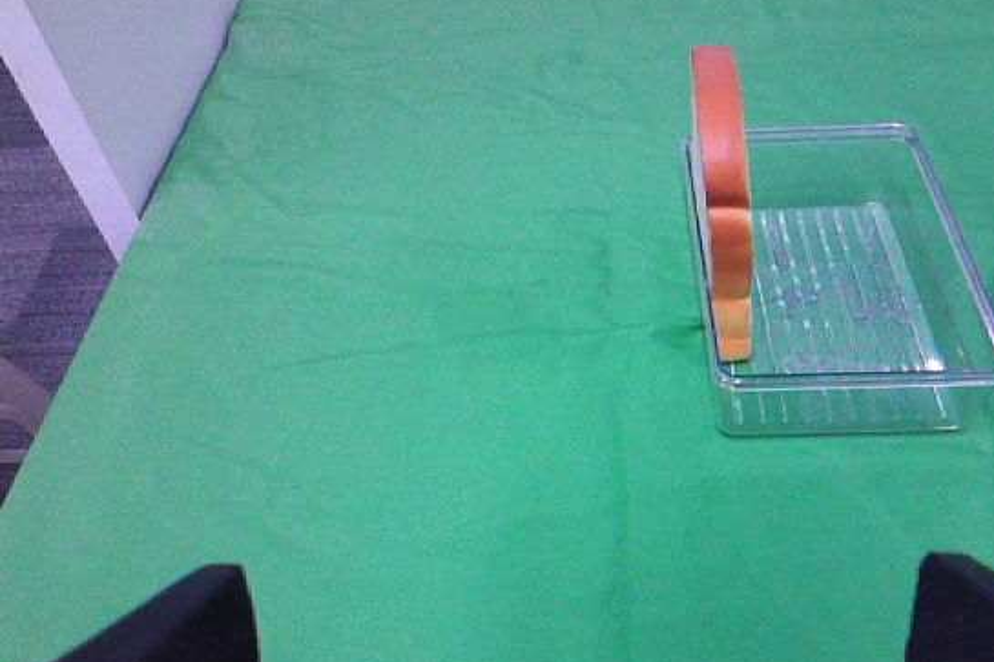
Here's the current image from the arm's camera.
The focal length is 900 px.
Question: Determine whether the slice at (719, 115) is wider than 2 inches. Yes or no?
Answer: No.

Question: How long is the slice at (719, 115) please?
Answer: Around 6.0 inches.

